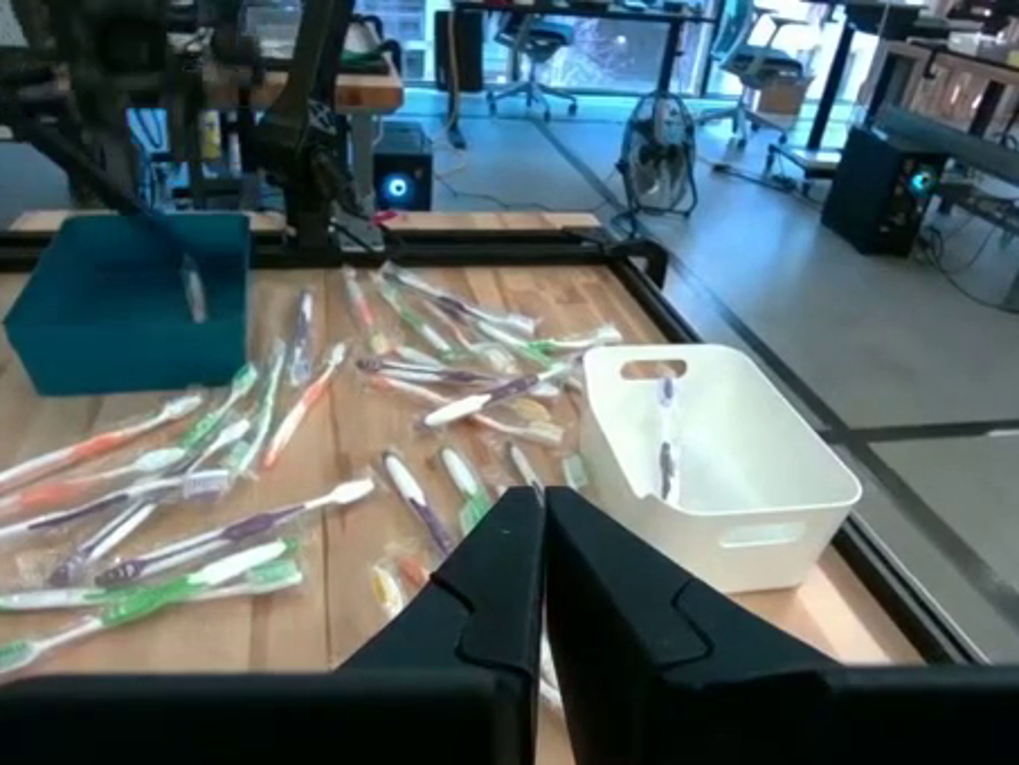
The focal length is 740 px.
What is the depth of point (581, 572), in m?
0.081
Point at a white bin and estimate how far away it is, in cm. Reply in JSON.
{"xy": [752, 518], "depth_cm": 43.2}
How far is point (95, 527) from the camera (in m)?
0.477
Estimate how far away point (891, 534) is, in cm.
176.7
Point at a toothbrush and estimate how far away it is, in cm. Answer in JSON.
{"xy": [113, 439], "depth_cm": 55.4}
